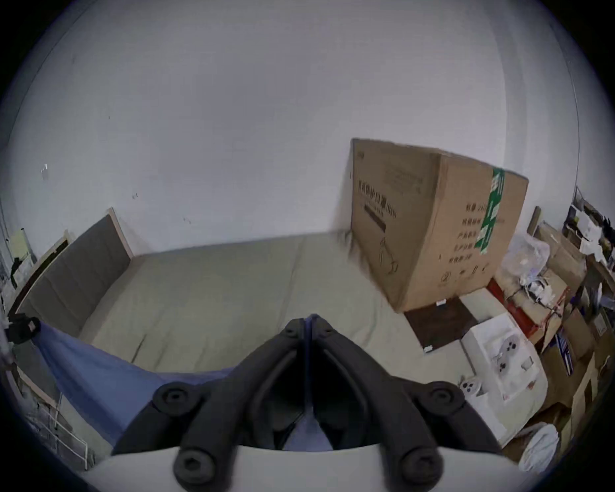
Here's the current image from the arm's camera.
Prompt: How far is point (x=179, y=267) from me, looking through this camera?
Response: Roughly 837mm.

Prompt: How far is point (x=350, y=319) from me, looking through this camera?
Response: Roughly 561mm.

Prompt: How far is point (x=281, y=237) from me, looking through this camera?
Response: Roughly 1023mm.

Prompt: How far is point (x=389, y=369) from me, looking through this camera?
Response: Roughly 403mm.

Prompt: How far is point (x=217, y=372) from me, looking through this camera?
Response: Roughly 412mm.

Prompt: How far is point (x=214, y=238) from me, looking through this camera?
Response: Roughly 1003mm.

